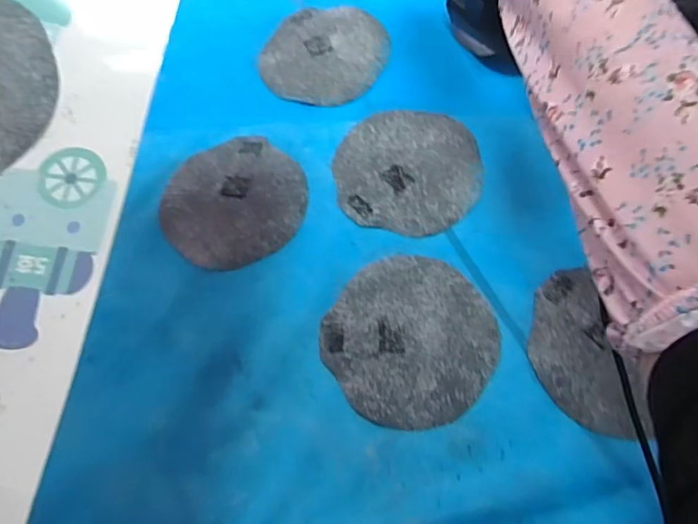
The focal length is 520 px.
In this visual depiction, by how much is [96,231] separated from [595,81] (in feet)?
0.96

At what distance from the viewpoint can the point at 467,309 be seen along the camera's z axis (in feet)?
1.50

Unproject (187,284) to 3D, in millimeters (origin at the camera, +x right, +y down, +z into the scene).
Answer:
(-154, 21, 492)

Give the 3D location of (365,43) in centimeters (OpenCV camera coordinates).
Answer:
(1.9, -25.2, 59.7)

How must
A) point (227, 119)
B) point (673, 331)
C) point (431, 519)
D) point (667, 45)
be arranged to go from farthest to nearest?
point (227, 119) → point (431, 519) → point (667, 45) → point (673, 331)

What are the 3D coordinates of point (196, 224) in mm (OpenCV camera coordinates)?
(-152, -38, 519)

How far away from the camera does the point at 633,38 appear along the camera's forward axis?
25.7cm

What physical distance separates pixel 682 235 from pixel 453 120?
34.7cm

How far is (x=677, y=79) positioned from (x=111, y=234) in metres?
0.31

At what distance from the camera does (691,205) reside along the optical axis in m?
0.22

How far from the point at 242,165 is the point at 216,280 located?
12.9 cm

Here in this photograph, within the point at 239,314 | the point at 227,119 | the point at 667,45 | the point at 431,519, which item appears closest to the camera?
the point at 667,45

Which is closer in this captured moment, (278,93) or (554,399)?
(554,399)

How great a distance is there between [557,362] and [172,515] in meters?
0.34

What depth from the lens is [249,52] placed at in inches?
23.72

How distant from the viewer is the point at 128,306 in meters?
0.48

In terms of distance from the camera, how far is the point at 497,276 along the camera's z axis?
0.47 metres

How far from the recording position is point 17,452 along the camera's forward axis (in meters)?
0.27

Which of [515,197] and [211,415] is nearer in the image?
[211,415]

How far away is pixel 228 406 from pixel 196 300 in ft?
0.34

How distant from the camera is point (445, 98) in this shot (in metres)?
0.55

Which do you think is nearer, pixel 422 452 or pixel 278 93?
pixel 422 452

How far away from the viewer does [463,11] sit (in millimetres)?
384
